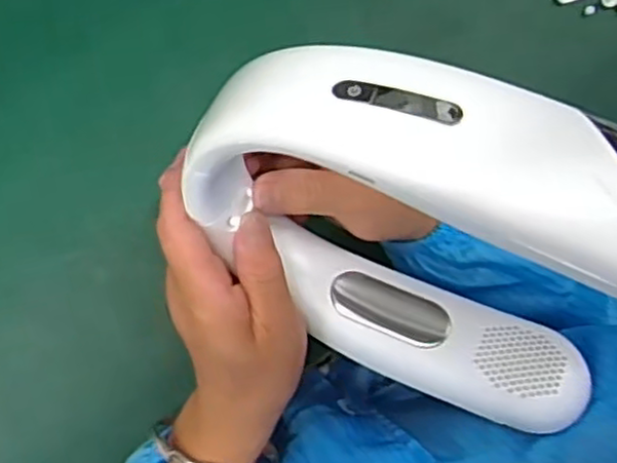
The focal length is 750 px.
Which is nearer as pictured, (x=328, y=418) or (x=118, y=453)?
(x=328, y=418)

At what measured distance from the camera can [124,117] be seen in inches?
19.09

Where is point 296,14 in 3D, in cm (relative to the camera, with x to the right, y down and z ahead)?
(-0.9, -15.6, 53.5)

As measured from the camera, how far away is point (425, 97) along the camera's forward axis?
24.4 centimetres

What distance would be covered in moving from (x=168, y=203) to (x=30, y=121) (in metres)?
0.187

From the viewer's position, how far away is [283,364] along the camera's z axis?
371mm

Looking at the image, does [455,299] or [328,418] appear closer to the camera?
[455,299]

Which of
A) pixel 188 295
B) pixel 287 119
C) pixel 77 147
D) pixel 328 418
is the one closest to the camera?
pixel 287 119

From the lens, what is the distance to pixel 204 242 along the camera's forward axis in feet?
1.151

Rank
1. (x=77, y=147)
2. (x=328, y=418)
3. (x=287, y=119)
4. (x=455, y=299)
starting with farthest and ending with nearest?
(x=77, y=147)
(x=328, y=418)
(x=455, y=299)
(x=287, y=119)

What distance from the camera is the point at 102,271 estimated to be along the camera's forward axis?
0.485 meters

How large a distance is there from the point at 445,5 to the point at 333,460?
321 millimetres

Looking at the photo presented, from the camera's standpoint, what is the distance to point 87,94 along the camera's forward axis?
48.2cm

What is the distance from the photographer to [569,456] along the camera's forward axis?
0.341 meters

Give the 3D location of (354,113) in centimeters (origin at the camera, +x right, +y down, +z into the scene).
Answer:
(1.4, -3.8, 24.5)

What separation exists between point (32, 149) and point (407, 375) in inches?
11.07

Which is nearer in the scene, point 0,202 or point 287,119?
point 287,119

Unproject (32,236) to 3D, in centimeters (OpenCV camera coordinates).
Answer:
(-18.5, 0.4, 48.5)

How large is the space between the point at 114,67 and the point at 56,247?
129 mm

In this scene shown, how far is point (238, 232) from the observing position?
0.356 meters

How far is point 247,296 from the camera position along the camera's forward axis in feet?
1.170

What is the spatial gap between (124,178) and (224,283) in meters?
0.165

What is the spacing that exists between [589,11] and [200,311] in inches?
14.54
